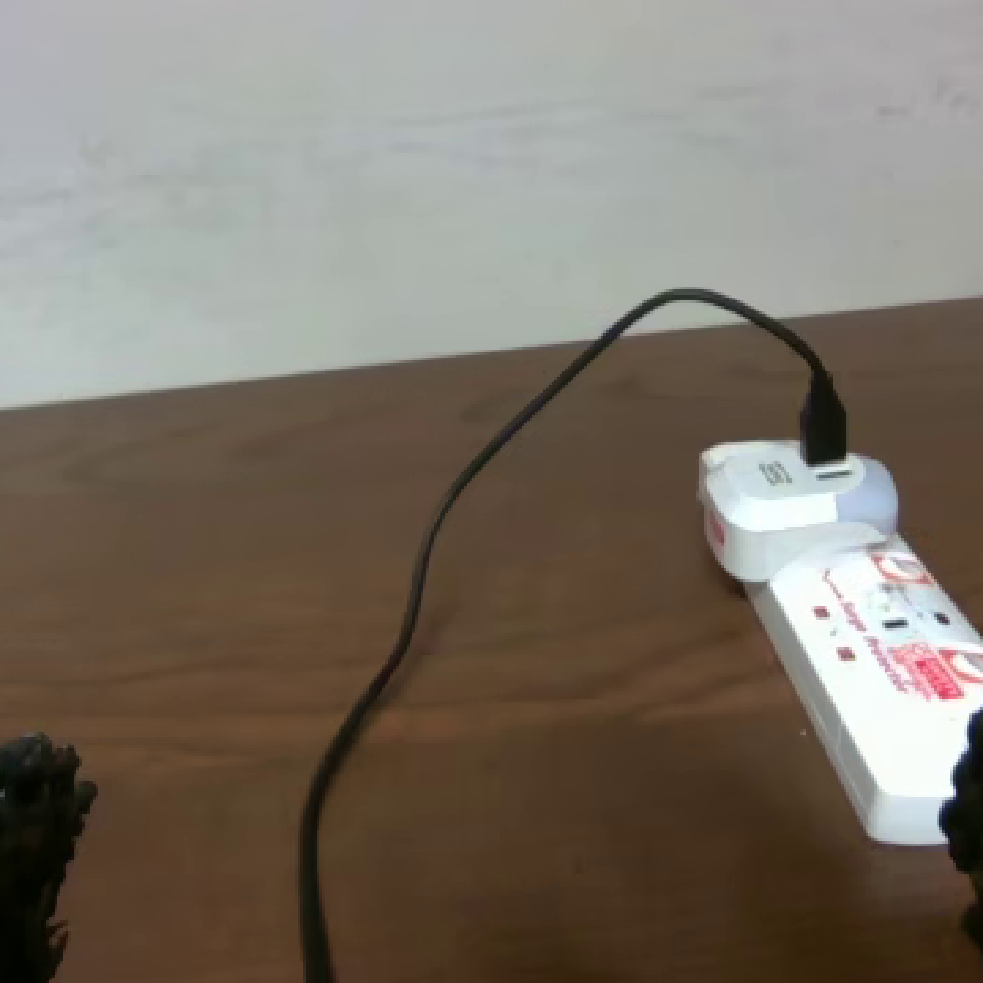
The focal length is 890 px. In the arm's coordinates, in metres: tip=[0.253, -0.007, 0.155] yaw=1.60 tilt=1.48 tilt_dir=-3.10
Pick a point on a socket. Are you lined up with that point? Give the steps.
Socket: pixel (869, 643)
Going straight down, the gripper lands: below the image
Gap right in the image: about 0.113 m
Gap up in the image: about 0.176 m
Image right, in the arm's axes = (cos(yaw), sin(yaw)) = (cos(1.60), sin(1.60)) = (-0.029, 1.000)
Image up, in the arm's axes = (-sin(yaw), cos(yaw)) = (-1.000, -0.029)
Move = gap right * image right + gap up * image up = 0.113 * (-0.029, 1.000) + 0.176 * (-1.000, -0.029) = (-0.179, 0.108) m
Goal = tip + move = (0.253, -0.007) + (-0.179, 0.108) = (0.074, 0.101) m
Length of the move = sqrt((-0.179)^2 + 0.108^2) = 0.209 m
Lined up (within 0.02 m)? 0.209 >= 0.02, so no
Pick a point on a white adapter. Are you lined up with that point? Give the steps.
White adapter: pixel (795, 503)
Going straight down, the gripper lands: below the image
Gap right in the image: about 0.098 m
Gap up in the image: about 0.218 m
Image right, in the arm's axes = (cos(yaw), sin(yaw)) = (cos(1.60), sin(1.60)) = (-0.029, 1.000)
Image up, in the arm's axes = (-sin(yaw), cos(yaw)) = (-1.000, -0.029)
Move = gap right * image right + gap up * image up = 0.098 * (-0.029, 1.000) + 0.218 * (-1.000, -0.029) = (-0.221, 0.092) m
Goal = tip + move = (0.253, -0.007) + (-0.221, 0.092) = (0.032, 0.085) m
Length of the move = sqrt((-0.221)^2 + 0.092^2) = 0.239 m
Lined up (within 0.02 m)? 0.239 >= 0.02, so no
